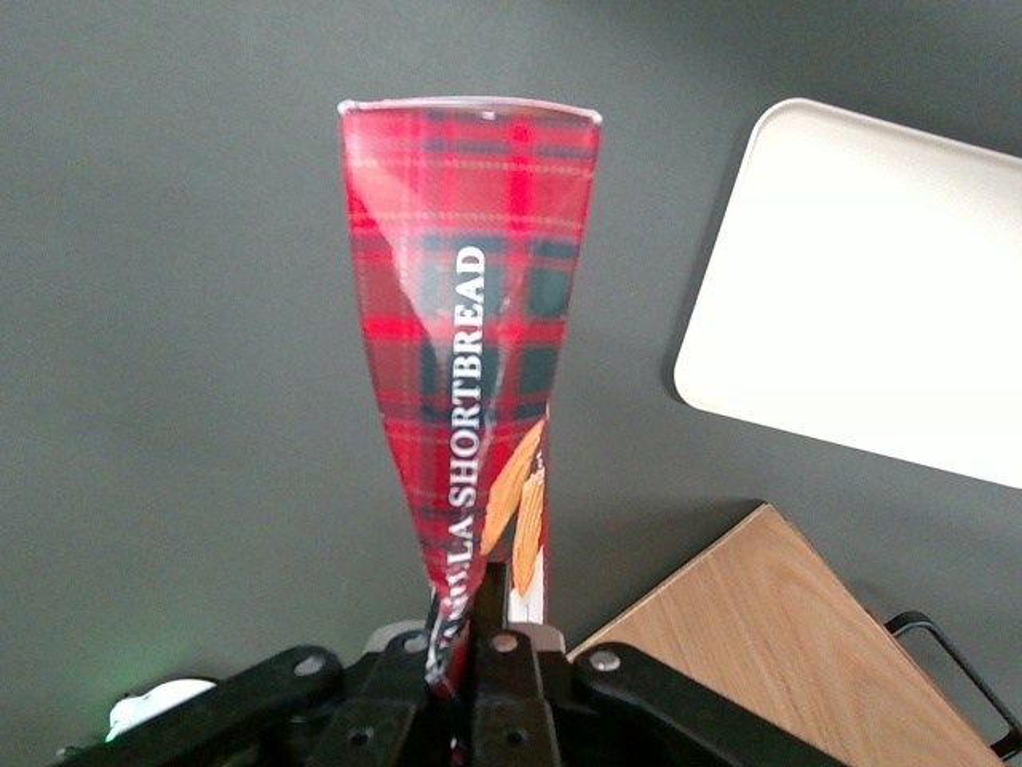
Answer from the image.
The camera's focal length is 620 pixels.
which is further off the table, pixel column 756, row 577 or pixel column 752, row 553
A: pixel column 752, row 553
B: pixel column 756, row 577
B
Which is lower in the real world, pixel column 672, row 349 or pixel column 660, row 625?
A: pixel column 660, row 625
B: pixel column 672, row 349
B
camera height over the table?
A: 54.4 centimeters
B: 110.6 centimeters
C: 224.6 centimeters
A
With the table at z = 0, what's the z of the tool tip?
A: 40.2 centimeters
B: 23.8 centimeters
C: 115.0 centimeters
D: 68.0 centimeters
A
